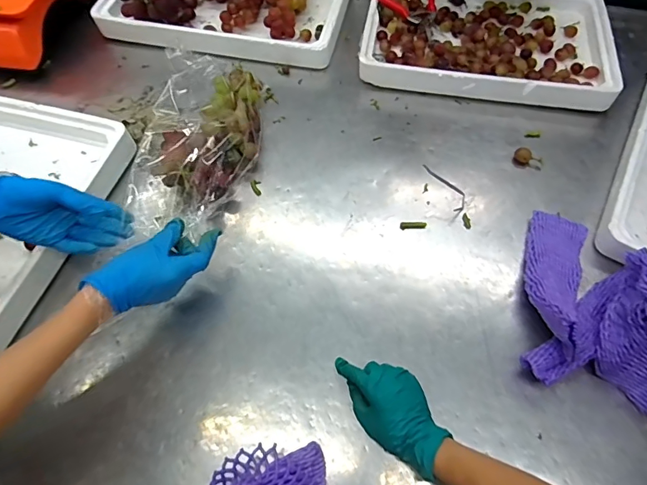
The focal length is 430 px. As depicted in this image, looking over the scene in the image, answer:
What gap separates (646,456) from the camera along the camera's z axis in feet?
1.672

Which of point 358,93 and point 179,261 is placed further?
point 358,93

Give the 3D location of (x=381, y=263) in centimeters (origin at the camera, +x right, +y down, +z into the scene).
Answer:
(8.8, 3.0, 64.7)

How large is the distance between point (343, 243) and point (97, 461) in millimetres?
406

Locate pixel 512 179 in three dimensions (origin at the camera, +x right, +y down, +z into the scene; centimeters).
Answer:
(32.3, -10.7, 70.4)

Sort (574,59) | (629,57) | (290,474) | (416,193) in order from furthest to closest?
(629,57) > (574,59) > (416,193) > (290,474)

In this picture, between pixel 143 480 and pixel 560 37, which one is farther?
pixel 560 37

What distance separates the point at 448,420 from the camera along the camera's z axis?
54.3 centimetres

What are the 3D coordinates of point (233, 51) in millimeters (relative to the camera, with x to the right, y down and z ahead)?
(-178, -384, 870)

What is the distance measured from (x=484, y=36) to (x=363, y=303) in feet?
2.120

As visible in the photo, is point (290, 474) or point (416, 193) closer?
point (290, 474)

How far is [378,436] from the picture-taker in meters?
0.526

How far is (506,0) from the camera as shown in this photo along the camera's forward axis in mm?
952

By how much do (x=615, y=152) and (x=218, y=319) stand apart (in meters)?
0.729

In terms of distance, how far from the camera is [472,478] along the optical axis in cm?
41.8

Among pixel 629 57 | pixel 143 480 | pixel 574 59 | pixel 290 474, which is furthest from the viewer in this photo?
pixel 629 57

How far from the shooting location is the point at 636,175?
25.68 inches

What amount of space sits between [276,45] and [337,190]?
0.348 metres

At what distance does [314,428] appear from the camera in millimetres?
553

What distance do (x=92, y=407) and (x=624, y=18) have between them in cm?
127.9

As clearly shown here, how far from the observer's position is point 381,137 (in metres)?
0.774

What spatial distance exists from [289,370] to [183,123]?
39.4 centimetres

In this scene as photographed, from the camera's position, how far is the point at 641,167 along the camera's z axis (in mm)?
667
